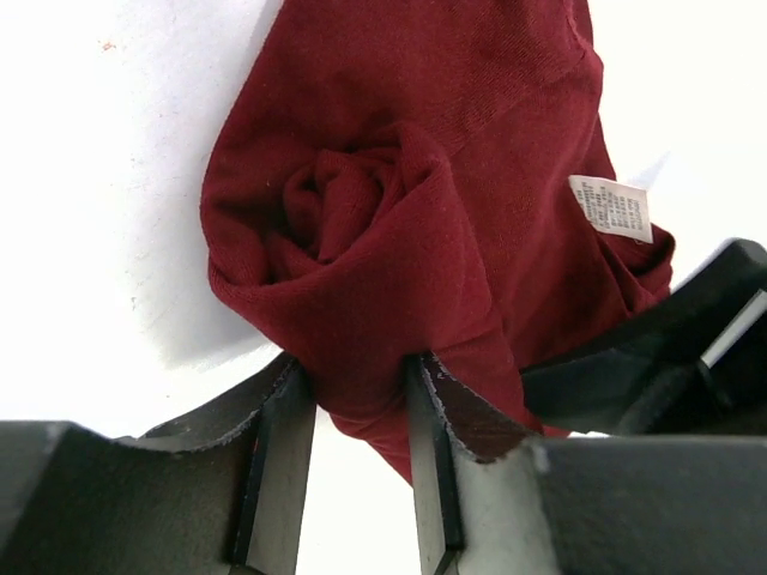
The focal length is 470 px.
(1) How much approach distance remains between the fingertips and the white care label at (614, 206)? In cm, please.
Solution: about 5.5 centimetres
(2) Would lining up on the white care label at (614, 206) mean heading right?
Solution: yes
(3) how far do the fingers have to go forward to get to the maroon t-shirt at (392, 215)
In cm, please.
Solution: about 1.2 centimetres
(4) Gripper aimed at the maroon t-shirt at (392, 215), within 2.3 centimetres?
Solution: no
